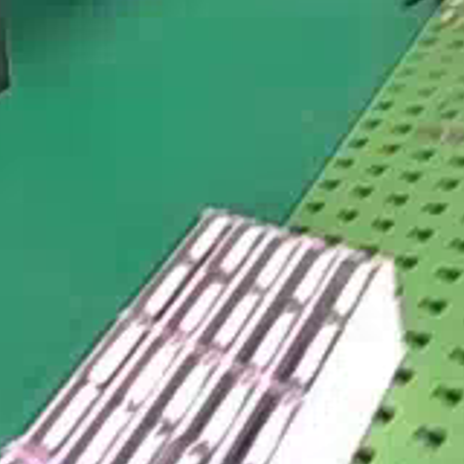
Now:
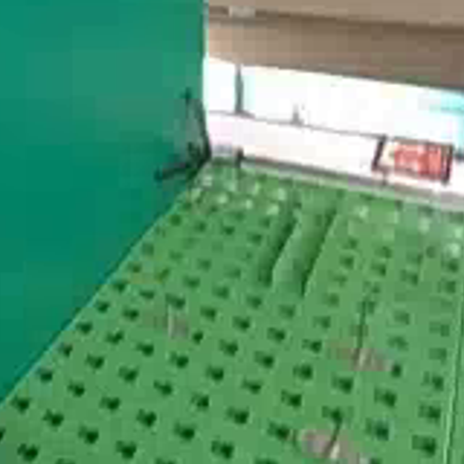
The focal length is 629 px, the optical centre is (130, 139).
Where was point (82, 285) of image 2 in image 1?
[350, 109]
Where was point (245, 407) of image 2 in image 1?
out of view
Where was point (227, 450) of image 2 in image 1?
out of view
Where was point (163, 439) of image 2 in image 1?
[456, 223]
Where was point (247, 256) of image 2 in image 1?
out of view
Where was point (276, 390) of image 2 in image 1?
out of view
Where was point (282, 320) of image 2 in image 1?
out of view
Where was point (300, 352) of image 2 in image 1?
out of view
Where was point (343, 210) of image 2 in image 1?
out of view
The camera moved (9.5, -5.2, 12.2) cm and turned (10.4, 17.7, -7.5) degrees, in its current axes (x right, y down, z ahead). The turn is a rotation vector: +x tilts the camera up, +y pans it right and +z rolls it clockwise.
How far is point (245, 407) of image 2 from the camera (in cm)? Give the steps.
In image 1: out of view, so can't triangulate
Estimated depth ≈ 75.0 cm
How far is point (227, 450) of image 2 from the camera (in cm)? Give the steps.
In image 1: out of view, so can't triangulate
Estimated depth ≈ 70.9 cm
